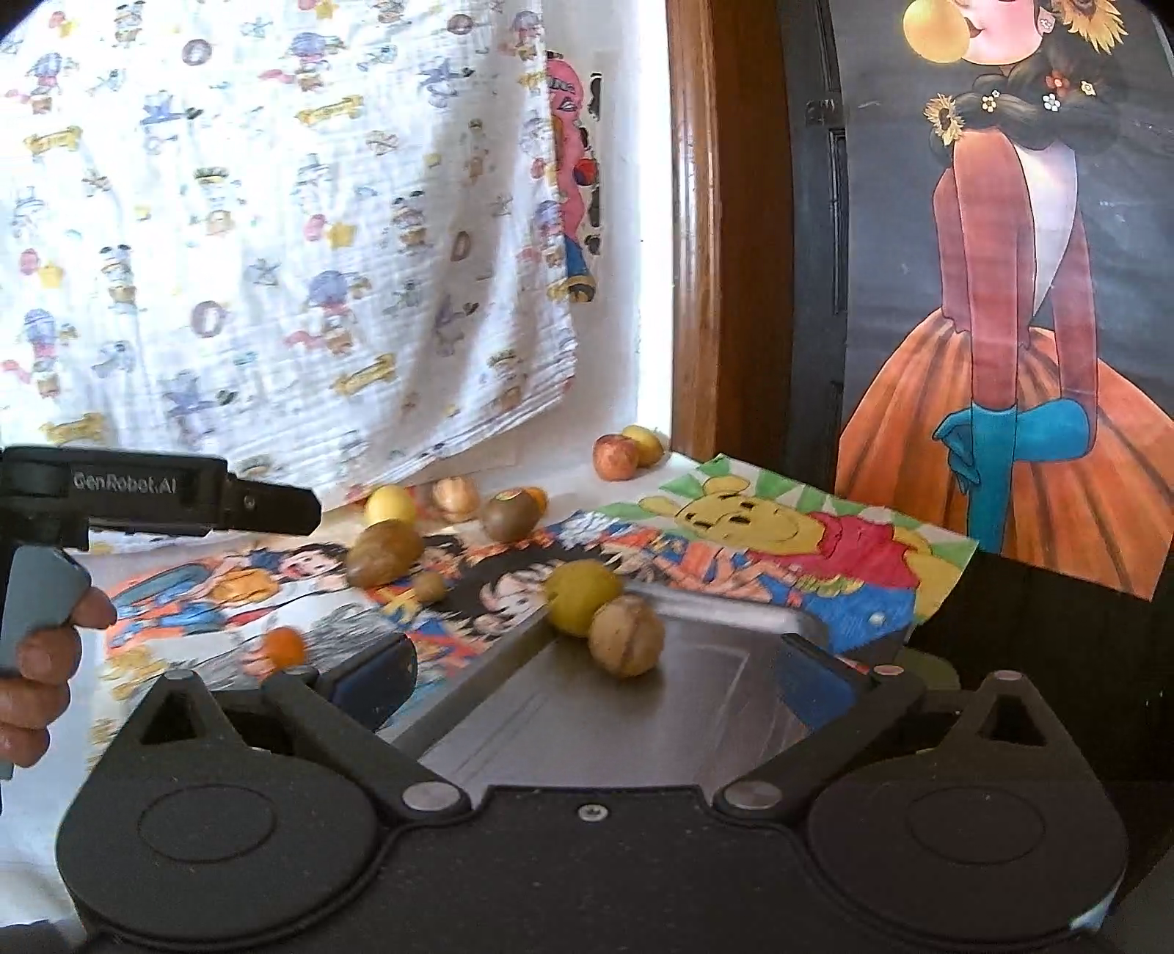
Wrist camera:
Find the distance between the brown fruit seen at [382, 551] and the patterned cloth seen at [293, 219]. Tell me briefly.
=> Somewhere around 0.325 m.
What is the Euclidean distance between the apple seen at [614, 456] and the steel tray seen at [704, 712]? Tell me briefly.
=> Estimated: 0.443 m.
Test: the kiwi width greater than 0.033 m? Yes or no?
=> yes
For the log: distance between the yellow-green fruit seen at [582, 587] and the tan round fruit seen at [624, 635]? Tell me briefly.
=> About 0.055 m apart.
